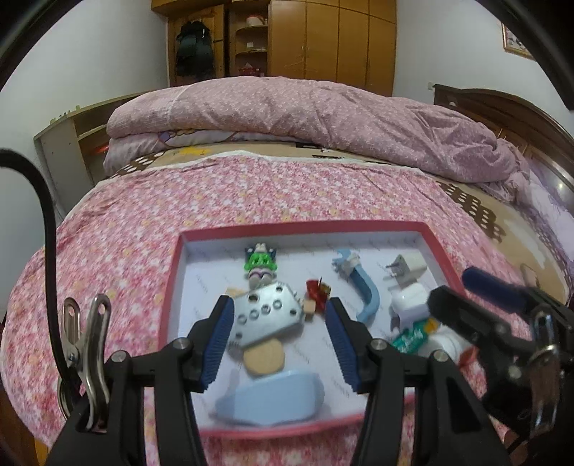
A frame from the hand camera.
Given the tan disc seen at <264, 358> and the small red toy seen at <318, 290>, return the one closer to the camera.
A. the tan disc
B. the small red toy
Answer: A
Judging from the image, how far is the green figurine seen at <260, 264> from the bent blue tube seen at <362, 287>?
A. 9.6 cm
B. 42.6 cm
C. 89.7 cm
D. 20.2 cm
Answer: A
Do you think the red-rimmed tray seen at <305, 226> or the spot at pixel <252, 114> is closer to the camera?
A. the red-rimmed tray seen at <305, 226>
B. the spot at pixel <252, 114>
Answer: A
